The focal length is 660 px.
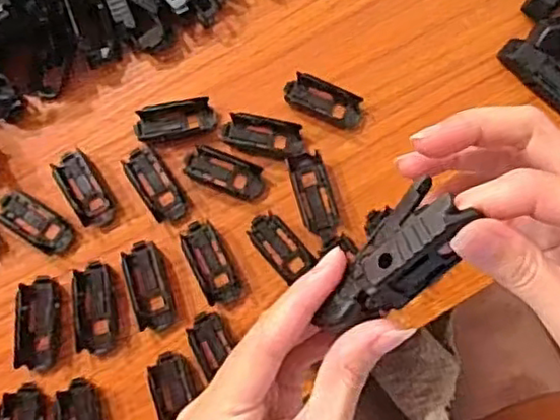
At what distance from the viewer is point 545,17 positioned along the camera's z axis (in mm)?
410

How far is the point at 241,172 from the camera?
0.415 meters

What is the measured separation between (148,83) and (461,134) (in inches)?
9.95

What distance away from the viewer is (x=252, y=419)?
0.791ft

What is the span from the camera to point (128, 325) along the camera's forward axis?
1.329 feet

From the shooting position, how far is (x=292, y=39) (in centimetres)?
43.0

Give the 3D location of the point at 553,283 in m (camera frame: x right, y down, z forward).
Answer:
(0.091, 0.024, 0.220)

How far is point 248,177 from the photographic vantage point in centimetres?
41.5

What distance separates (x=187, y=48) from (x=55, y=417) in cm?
22.8

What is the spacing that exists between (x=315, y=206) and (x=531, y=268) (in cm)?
19.7

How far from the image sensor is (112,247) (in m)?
0.414

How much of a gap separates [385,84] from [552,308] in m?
0.230

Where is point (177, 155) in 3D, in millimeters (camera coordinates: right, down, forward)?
(-63, -35, 419)

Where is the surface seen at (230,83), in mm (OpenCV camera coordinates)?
(-31, -82, 423)

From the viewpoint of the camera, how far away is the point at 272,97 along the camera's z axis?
1.375 feet

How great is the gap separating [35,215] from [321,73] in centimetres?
19.6

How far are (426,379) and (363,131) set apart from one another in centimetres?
18.2

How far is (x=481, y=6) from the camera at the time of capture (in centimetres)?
42.4
